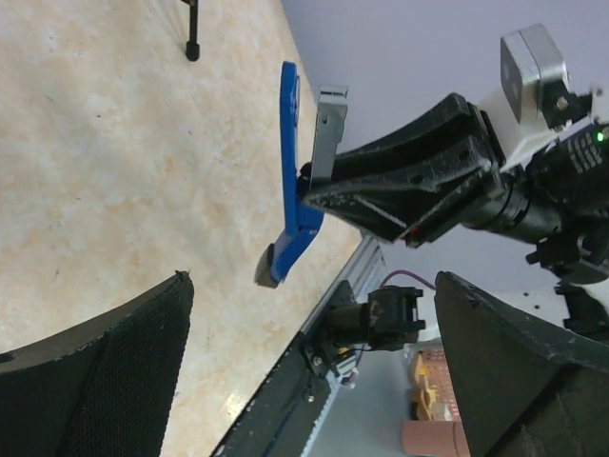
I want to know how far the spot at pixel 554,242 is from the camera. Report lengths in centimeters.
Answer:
33.3 cm
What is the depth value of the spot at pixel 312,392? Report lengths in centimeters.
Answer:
58.1 cm
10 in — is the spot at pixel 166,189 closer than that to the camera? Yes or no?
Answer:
no
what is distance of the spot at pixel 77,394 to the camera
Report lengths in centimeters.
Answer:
7.4 cm
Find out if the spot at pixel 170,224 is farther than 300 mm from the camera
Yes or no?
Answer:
yes
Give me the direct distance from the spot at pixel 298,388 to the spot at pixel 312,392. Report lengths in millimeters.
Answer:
35 mm
